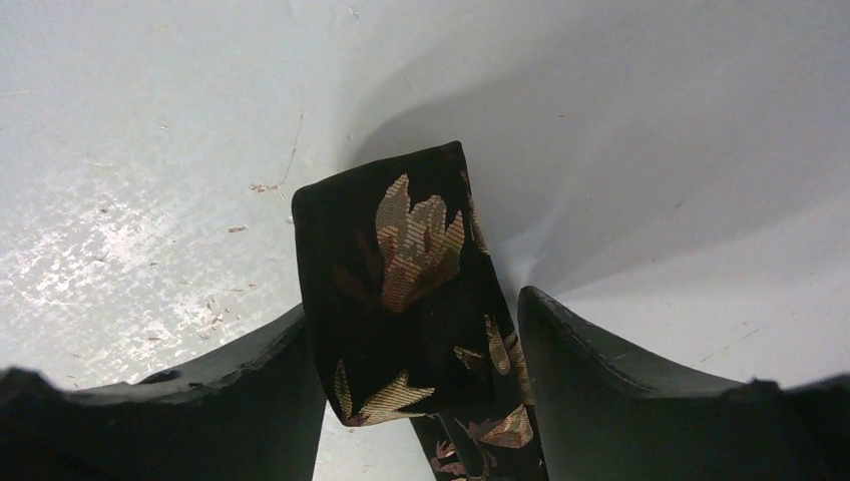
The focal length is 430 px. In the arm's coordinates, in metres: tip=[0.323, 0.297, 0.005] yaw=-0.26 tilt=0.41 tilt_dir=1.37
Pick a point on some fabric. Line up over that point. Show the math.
Fabric: pixel (417, 348)
Spot straight below the gripper: (426, 292)
Gap right in the image ≈ 0.001 m
Gap up in the image ≈ 0.021 m (measured parallel to the ground, though from here the point appears below the landing spot)
Image right, in the arm's axes = (cos(yaw), sin(yaw)) = (cos(-0.26), sin(-0.26)) = (0.966, -0.257)
Image up, in the arm's axes = (-sin(yaw), cos(yaw)) = (0.257, 0.966)
Move = gap right · image right + gap up · image up = 0.001 · (0.966, -0.257) + 0.021 · (0.257, 0.966) = (0.006, 0.020) m
Goal = tip + move = (0.323, 0.297) + (0.006, 0.020) = (0.329, 0.317) m
Length of the move = √(0.006² + 0.020²) = 0.021 m
Lined up before the move (within 0.02 m)? 0.021 ≥ 0.02, so no
